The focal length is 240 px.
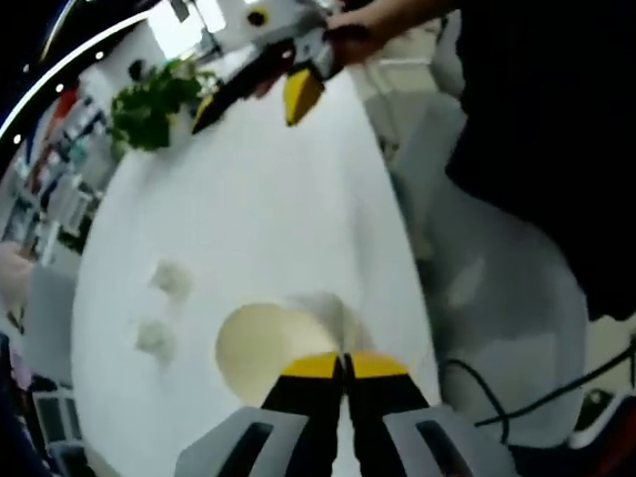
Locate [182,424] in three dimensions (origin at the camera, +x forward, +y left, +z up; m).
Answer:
(0.266, 0.250, -0.315)

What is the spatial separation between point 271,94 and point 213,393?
78.5 cm

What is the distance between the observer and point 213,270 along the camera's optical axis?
38.5 cm

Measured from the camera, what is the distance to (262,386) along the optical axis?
3.93 inches

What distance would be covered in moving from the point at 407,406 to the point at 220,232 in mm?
425

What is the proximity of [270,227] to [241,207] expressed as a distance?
0.287 ft

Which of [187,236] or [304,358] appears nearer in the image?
[304,358]

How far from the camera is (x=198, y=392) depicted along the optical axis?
290mm

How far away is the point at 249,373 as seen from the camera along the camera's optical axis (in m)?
0.10

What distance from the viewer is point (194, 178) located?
20.99 inches

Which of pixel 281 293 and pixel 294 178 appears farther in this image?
pixel 294 178

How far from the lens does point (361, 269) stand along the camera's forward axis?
1.047 ft

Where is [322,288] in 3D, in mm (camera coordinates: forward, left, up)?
(321, -6, -69)

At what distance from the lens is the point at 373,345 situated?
0.27 m

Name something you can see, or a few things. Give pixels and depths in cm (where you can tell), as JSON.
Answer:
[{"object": "white table", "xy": [269, 213], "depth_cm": 40.7}, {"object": "held paper cup", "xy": [274, 344], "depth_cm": 10.1}, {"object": "potted plant", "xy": [149, 104]}]

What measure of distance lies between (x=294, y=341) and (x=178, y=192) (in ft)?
1.91

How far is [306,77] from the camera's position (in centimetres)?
14.5

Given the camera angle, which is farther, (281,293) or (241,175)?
(241,175)
